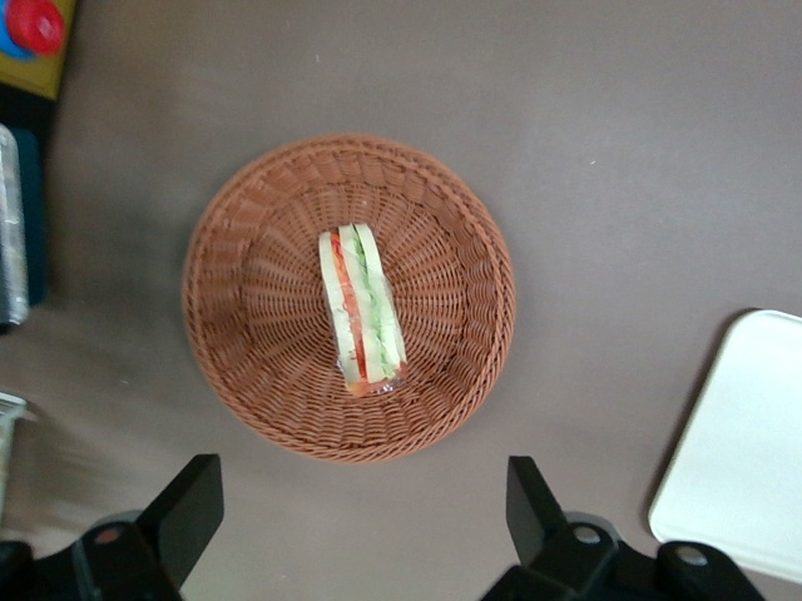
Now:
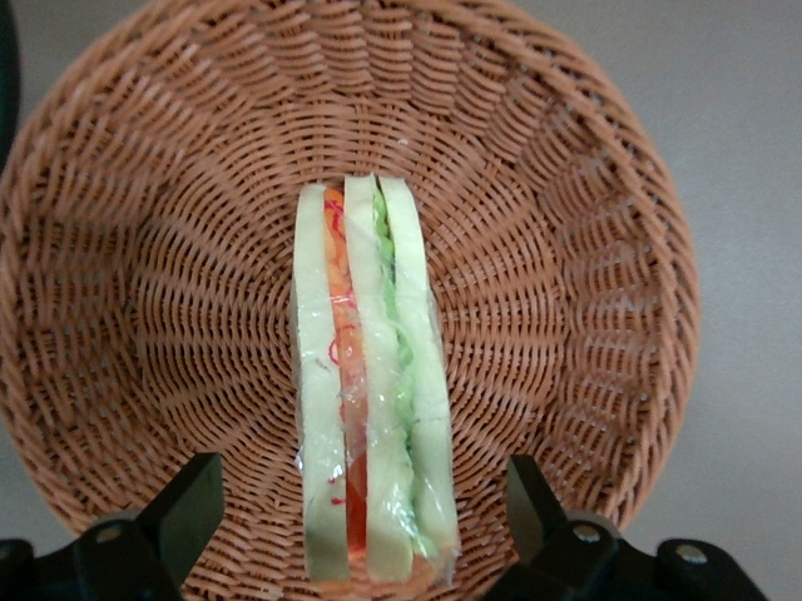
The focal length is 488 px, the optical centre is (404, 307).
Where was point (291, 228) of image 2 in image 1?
[317, 255]
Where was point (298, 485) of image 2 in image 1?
[342, 386]
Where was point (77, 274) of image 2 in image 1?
[219, 294]
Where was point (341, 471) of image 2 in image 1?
[353, 347]
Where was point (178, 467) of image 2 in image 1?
[279, 385]
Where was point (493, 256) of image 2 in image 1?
[418, 251]
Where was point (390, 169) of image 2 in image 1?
[360, 217]
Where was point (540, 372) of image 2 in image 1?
[455, 307]
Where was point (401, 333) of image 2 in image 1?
[371, 294]
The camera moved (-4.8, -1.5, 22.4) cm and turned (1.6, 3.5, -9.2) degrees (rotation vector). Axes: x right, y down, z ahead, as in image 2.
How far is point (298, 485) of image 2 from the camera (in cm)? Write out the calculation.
Match in image 1: (342, 386)
Lens distortion: small
Corrected for the turn = (342, 386) rotated by (-1.6, -3.5, 9.2) degrees = (298, 387)
Shift in y = 387 - 485 = -98 px
Pixels from centre = 387 - 307 = 80 px
Depth = (focal length · move down - pixels from centre · move ahead) / shift = (488 · (-1.5) - 80 · 22.4) / (-98) = (-732 - 1792) / (-98) = -2524 / (-98) = 25.8 cm
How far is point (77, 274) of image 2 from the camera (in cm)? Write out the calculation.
Match in image 1: (219, 294)
Lens distortion: small
Corrected for the turn = (219, 294) rotated by (-1.6, -3.5, 9.2) degrees = (188, 275)
Shift in x = 188 - 77 = 111 px
Pixels from centre = 188 - 404 = -216 px
Depth = (focal length · move right - pixels from centre · move ahead) / shift = (488 · (-4.8) - (-216) · 22.4) / 111 = (-2342.4 - (-4838.4)) / 111 = 2496 / 111 = 22.5 cm
